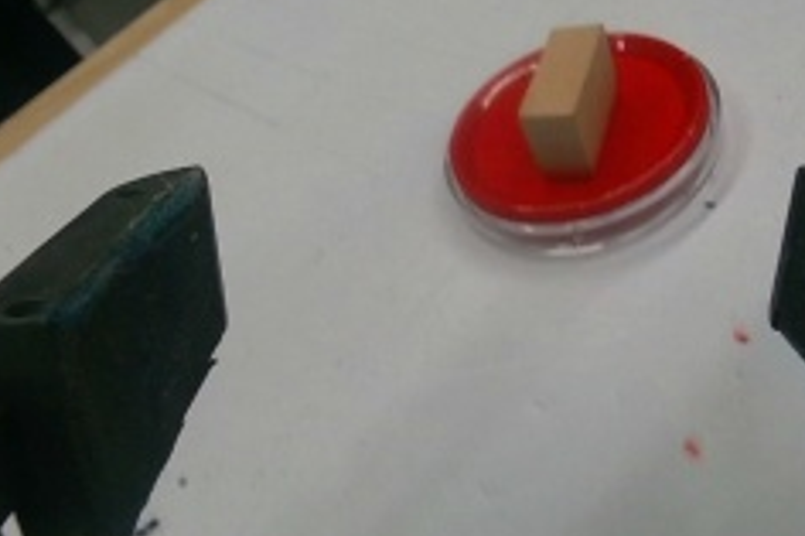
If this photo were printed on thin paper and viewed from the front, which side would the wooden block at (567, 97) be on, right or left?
right
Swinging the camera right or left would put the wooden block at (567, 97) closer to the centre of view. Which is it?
right
